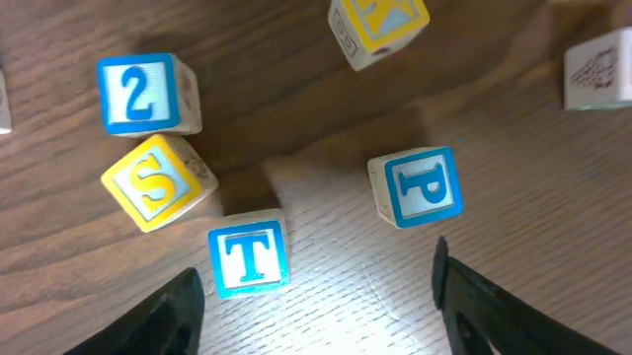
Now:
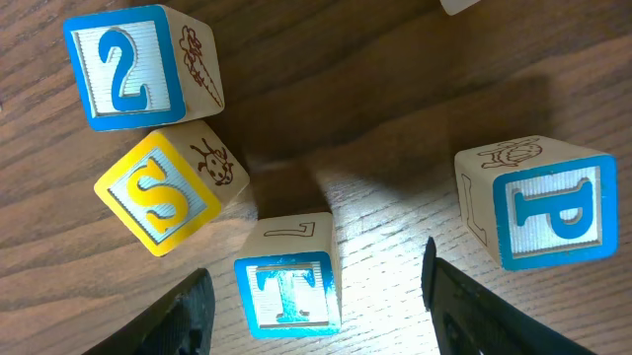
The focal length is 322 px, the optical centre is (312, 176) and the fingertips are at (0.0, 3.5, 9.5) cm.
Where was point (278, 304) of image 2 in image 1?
[242, 267]
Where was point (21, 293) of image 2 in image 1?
out of view
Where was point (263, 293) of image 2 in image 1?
[229, 258]
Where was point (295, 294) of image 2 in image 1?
[255, 258]
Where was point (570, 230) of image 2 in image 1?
[435, 197]
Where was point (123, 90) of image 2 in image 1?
[135, 106]
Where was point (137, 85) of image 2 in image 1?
[146, 103]
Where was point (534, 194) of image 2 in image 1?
[410, 174]
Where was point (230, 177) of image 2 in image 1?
[206, 175]
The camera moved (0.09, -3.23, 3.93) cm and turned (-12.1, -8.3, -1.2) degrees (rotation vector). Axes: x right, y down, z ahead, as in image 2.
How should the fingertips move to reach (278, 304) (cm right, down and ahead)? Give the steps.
In image 1: (242, 267)
Lens distortion: small
Corrected for the turn = (242, 267) rotated by (12.1, 8.3, 1.2) degrees = (290, 195)
Shift in y = 195 - 304 = -109 px
Pixels from centre = 195 - 176 = 19 px
Depth = (focal length × move down - pixels from centre × move ahead) / shift = (322 × (-3.23) - 19 × 3.93) / (-109) = (-1040.06 - 74.67) / (-109) = -1114.73 / (-109) = 10.2 cm
Right of the camera = (x - centre x) × depth / focal length = (278 - 312) × 10.2 / 322 = -1.1 cm
Down from the camera = (y - centre y) × depth / focal length = (304 - 176) × 10.2 / 322 = 4.1 cm
From the fingertips = (right, down, depth) - fingertips = (-1.1, 4.1, 10.2) - (0.0, 3.5, 9.5) = (-1.1, 0.6, 0.7) cm
If I closed now, would that point be between the fingertips? yes
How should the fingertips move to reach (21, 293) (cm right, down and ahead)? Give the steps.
In image 1: out of view, so can't triangulate
Depth ≈ 14.8 cm
Right of the camera ≈ -13.6 cm
Down from the camera ≈ 5.5 cm
From the fingertips = (right, down, depth) - fingertips = (-13.6, 5.5, 14.8) - (0.0, 3.5, 9.5) = (-13.6, 2.0, 5.3) cm
If I closed now, would that point be between the fingertips? no
